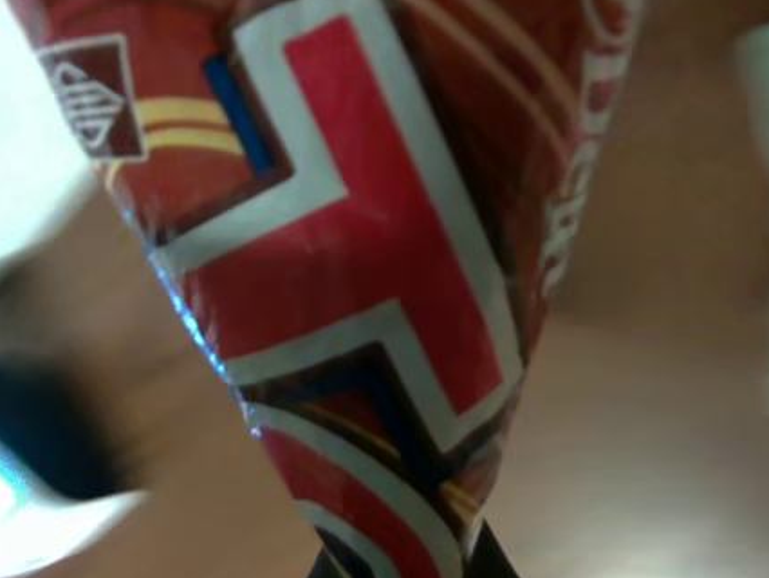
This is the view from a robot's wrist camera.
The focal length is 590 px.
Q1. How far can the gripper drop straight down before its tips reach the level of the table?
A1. 15.1cm

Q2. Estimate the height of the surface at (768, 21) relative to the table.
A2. 0.0cm

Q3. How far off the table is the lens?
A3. 23.3cm

